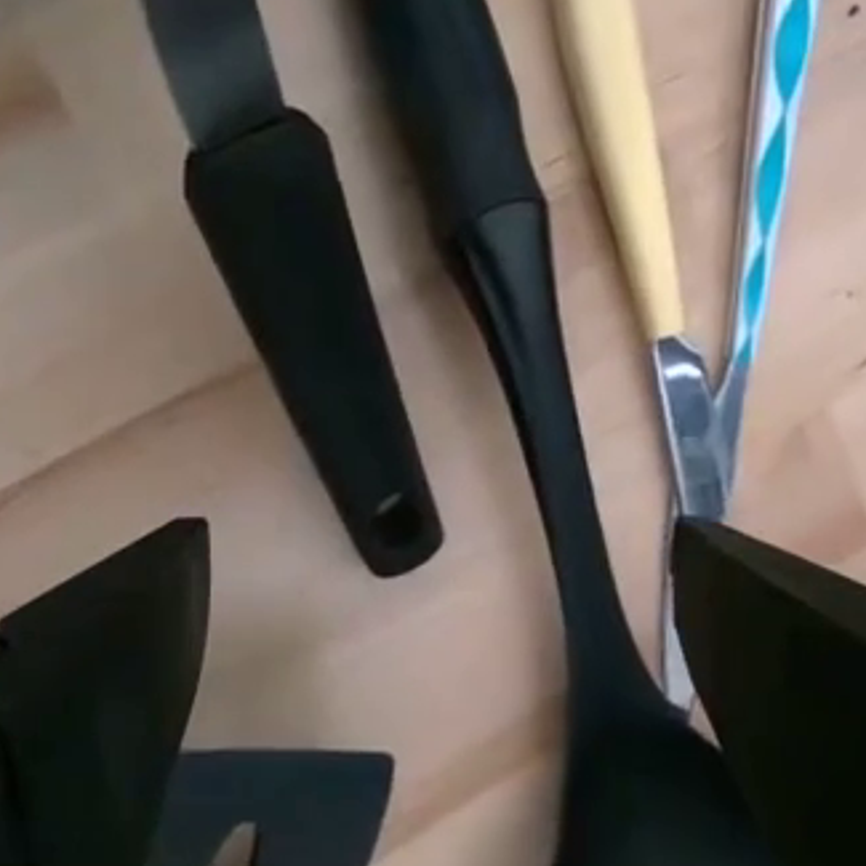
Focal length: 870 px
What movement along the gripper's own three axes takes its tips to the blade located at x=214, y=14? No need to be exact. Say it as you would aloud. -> left by thirty-five millimetres; up by sixty-eight millimetres; forward by fifty-four millimetres
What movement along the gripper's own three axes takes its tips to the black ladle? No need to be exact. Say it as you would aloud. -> right by sixty-eight millimetres; down by one hundred twenty-eight millimetres; forward by eighty-two millimetres
